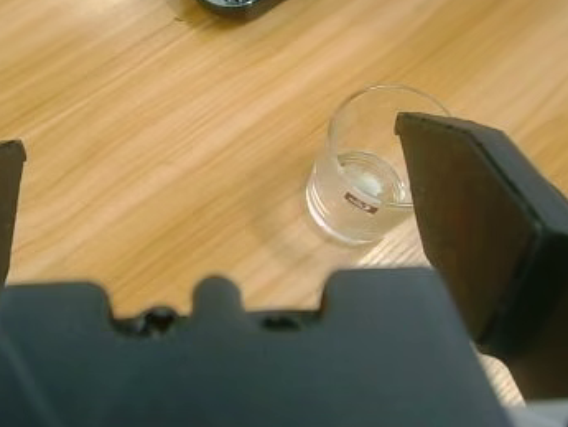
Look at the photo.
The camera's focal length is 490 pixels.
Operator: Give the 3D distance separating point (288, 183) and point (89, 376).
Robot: ~0.30m
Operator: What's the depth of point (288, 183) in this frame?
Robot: ~0.34m
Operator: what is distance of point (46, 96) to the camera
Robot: ~0.34m
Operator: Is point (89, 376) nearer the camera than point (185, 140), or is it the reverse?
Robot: point (89, 376)
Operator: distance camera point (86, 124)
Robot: ~0.34m
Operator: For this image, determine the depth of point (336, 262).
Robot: ~0.33m
